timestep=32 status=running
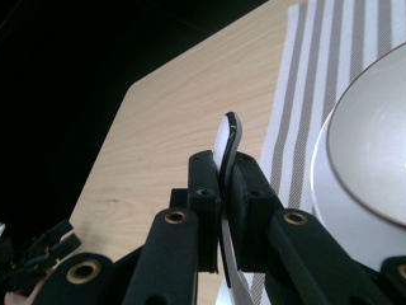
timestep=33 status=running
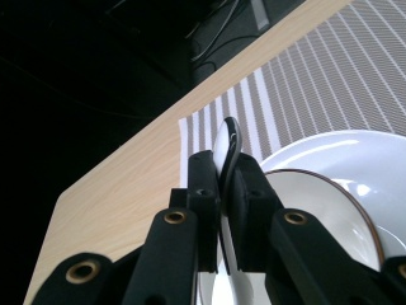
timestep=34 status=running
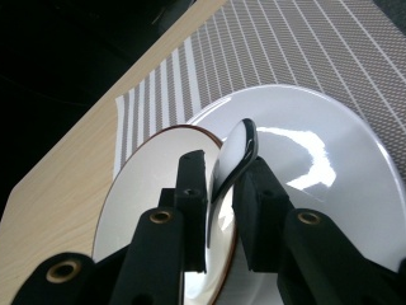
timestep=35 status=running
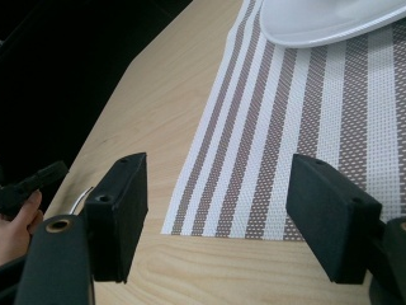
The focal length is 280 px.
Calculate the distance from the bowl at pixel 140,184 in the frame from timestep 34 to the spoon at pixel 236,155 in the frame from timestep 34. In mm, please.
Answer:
114
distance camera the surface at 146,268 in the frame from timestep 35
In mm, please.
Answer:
193
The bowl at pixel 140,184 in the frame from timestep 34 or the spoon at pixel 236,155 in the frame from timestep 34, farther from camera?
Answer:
bowl
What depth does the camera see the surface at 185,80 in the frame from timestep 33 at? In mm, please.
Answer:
1730
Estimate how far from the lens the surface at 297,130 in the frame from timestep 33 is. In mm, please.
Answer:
278
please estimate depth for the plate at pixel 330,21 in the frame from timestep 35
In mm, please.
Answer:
172
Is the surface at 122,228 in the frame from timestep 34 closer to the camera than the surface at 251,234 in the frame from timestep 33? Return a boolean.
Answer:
False
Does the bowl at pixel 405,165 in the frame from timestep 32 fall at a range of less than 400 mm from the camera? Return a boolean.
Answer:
True
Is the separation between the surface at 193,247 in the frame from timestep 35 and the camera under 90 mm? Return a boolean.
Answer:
False
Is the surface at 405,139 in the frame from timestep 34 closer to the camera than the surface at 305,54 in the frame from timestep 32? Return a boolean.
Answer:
True
